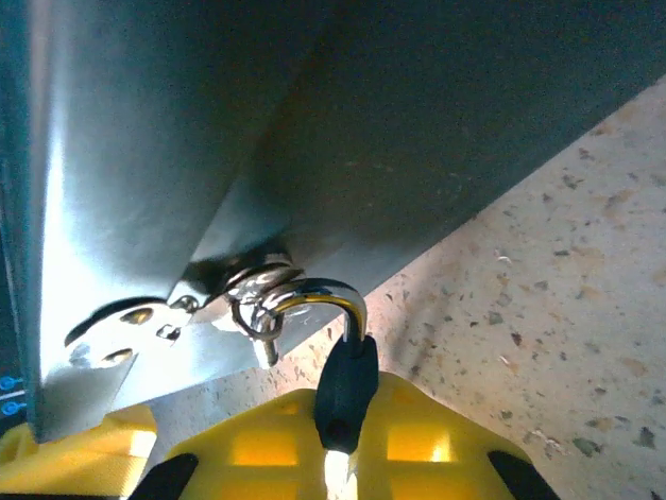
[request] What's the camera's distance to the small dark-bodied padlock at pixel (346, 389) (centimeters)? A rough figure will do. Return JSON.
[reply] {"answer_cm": 8}
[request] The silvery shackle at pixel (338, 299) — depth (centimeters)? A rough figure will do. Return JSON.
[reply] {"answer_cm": 7}
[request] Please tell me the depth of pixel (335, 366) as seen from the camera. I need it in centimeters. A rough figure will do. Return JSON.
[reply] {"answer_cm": 9}
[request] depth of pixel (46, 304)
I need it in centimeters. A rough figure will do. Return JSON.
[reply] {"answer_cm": 4}
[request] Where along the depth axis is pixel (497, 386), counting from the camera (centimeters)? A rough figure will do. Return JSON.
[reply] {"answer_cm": 8}
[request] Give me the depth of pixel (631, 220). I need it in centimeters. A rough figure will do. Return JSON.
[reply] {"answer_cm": 6}
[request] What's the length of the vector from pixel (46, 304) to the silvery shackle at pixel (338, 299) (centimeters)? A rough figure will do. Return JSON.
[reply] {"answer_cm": 4}
